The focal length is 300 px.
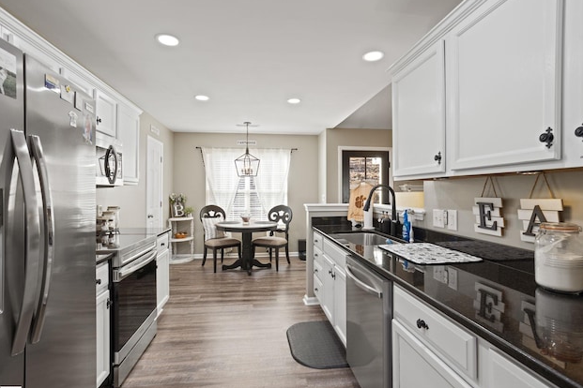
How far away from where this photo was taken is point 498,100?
1158 millimetres

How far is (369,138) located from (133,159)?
13.1ft

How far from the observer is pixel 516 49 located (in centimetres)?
108

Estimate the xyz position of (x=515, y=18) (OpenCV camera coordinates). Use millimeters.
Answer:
(815, -639, 1080)

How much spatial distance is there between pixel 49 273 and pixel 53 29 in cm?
203

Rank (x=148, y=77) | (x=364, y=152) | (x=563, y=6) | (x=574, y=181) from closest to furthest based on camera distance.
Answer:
(x=563, y=6)
(x=574, y=181)
(x=148, y=77)
(x=364, y=152)

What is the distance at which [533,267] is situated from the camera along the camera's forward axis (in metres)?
1.29

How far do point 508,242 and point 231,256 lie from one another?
494 centimetres

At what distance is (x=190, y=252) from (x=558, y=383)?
574 centimetres

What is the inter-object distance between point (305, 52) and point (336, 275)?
184 centimetres

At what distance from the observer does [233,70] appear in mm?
2899

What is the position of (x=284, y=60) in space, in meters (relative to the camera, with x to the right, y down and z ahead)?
(-0.06, -1.19, 2.66)

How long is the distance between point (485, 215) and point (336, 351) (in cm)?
152

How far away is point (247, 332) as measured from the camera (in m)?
2.70

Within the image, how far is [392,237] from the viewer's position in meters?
2.33

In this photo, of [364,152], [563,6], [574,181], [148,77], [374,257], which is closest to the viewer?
[563,6]

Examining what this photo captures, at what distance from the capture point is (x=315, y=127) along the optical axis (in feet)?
17.9

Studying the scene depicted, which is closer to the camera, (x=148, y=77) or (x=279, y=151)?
(x=148, y=77)

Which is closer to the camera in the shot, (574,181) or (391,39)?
(574,181)

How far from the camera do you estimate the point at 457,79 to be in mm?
1406

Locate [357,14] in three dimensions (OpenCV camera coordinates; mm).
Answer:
(436, -1188, 1979)

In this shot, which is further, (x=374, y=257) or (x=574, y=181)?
(x=374, y=257)

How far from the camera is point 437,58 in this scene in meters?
1.55
